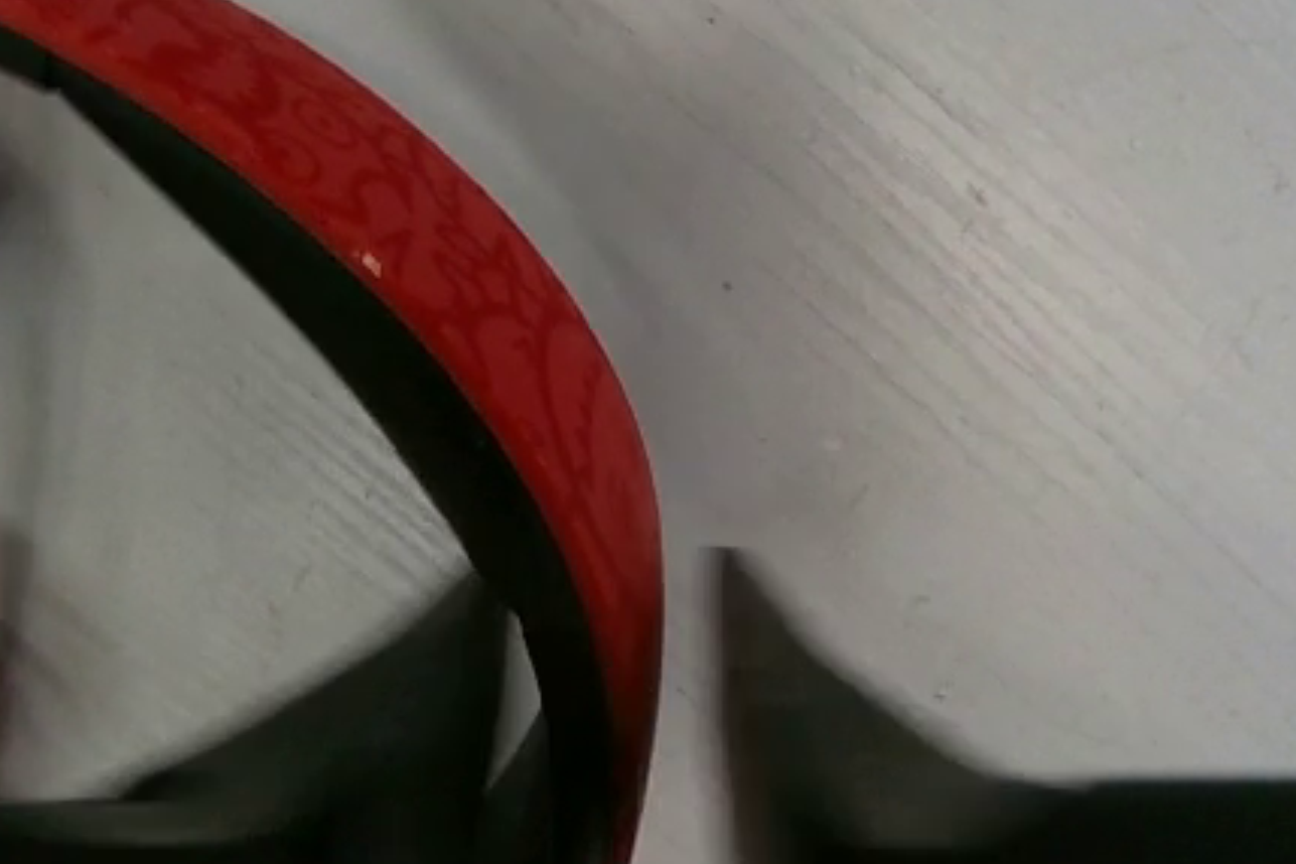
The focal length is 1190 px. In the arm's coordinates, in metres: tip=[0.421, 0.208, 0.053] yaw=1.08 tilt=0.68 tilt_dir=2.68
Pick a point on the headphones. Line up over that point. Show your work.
Headphones: at (382, 252)
Where the gripper would land: (612, 575)
Error right in the image ≈ -0.017 m
Error up in the image ≈ 0.042 m
Image right, in the arm's axes = (cos(yaw), sin(yaw)) = (cos(1.08), sin(1.08)) = (0.471, 0.882)
Image up, in the arm's axes = (-sin(yaw), cos(yaw)) = (-0.882, 0.471)
Move = error right × image right + error up × image up = -0.017 × (0.471, 0.882) + 0.042 × (-0.882, 0.471) = (-0.045, 0.005) m
Target = tip + move = (0.421, 0.208) + (-0.045, 0.005) = (0.376, 0.213) m
Length of the move = √((-0.045)² + 0.005²) = 0.045 m
Lined up before the move (within 0.02 m)? 0.045 ≥ 0.02, so no
